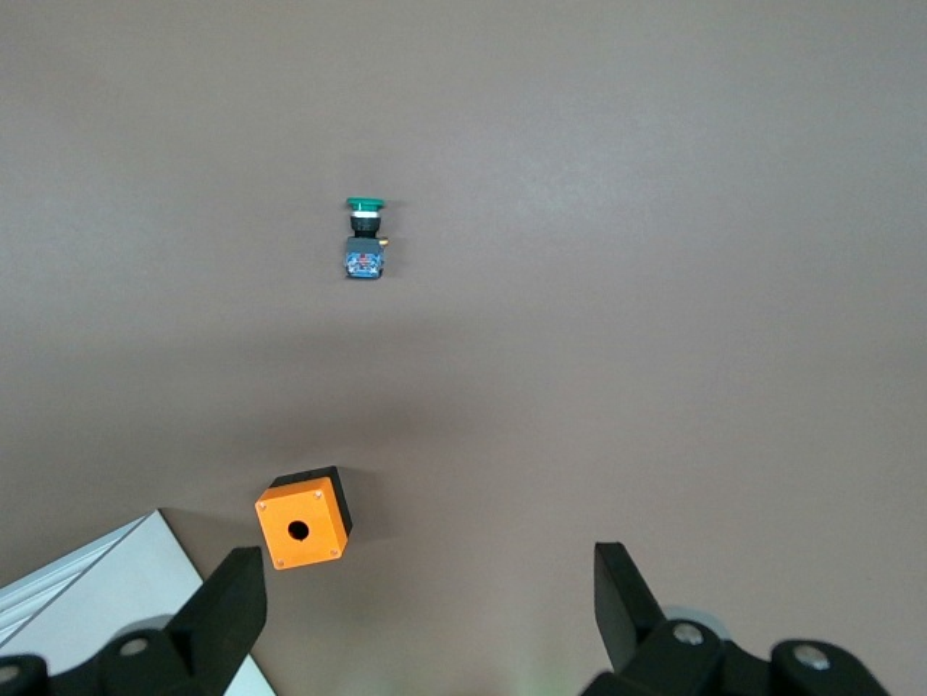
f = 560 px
the green cap at (362, 203) up/down from approach axis (gripper frame) ... Up 15.7 cm.
the green cap at (362, 203) L-R distance from jaws ... Left 8.7 cm.
